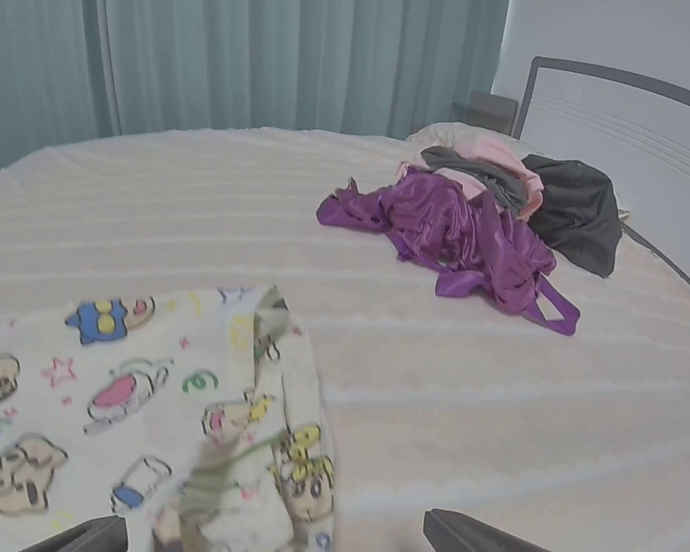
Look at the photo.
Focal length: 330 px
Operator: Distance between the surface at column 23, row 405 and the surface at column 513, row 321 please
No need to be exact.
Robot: Approx. 17 inches.
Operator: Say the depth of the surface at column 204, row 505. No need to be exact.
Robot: Approx. 5 inches.
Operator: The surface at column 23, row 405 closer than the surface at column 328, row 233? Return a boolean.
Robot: True
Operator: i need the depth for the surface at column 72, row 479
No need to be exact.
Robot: Approx. 4 inches.
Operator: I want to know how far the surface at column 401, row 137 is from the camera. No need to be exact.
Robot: Approx. 65 inches.
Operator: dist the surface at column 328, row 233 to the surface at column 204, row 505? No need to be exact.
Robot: Approx. 14 inches.
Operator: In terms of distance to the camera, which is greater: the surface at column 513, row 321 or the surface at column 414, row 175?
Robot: The surface at column 414, row 175.
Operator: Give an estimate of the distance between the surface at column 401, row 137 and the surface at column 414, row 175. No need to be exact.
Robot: Approx. 53 inches.
